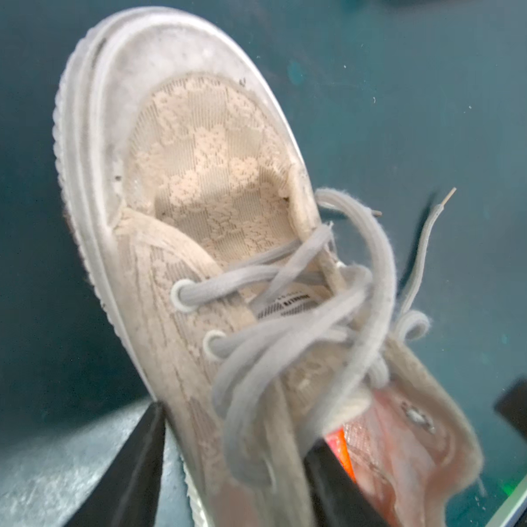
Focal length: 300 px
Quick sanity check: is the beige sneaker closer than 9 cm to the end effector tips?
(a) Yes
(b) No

(a)

